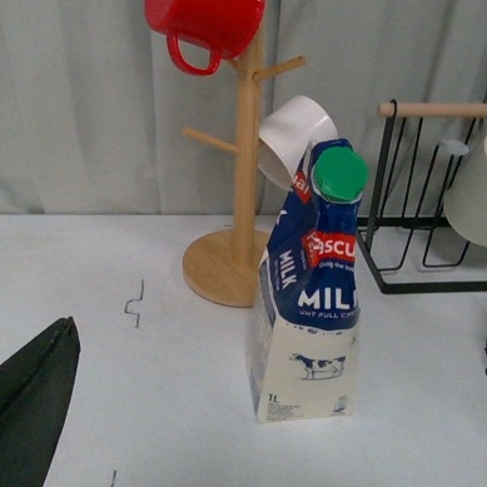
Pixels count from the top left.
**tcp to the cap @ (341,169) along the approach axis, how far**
18.0 cm.

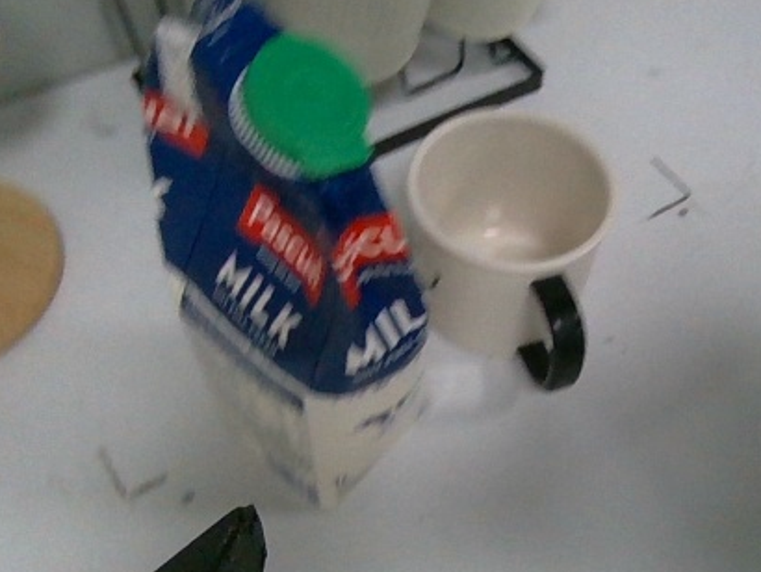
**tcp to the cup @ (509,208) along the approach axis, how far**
29.5 cm.

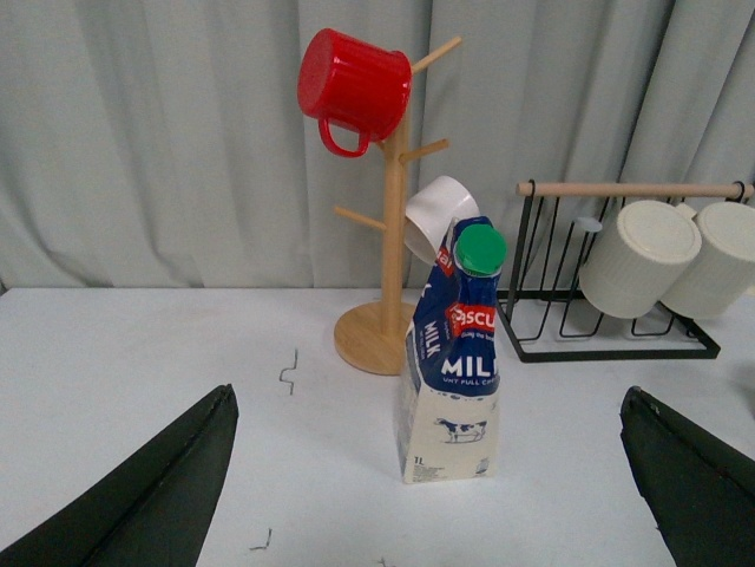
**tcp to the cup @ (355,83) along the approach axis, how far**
29.8 cm.

